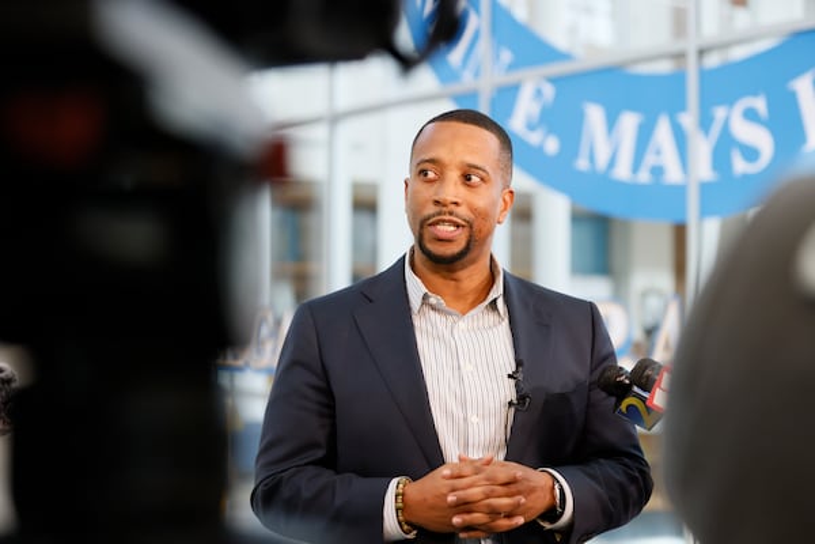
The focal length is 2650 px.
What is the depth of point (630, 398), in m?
3.840
